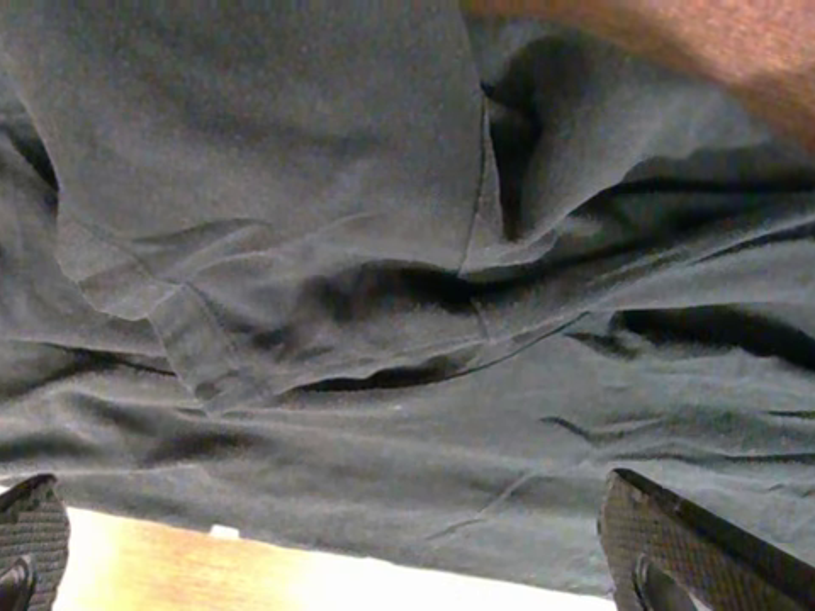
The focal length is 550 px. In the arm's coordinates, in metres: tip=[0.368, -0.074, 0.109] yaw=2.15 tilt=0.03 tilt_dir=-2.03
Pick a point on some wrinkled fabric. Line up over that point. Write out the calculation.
Wrinkled fabric: pixel (301, 255)
Going straight down, the gripper lands at: (340, 283)
Offset right in the image ~ -0.012 m
Offset up in the image ~ 0.014 m
Image right, in the arm's axes = (cos(yaw), sin(yaw)) = (cos(2.15), sin(2.15)) = (-0.547, 0.837)
Image up, in the arm's axes = (-sin(yaw), cos(yaw)) = (-0.837, -0.547)
Move = offset right * image right + offset up * image up = -0.012 * (-0.547, 0.837) + 0.014 * (-0.837, -0.547) = (-0.005, -0.018) m
New position = tip + move = (0.368, -0.074) + (-0.005, -0.018) = (0.363, -0.092) m
Length of the move = sqrt((-0.005)**2 + (-0.018)**2) = 0.019 m
Lined up before moving (within 0.02 m)? 0.019 < 0.02, so yes
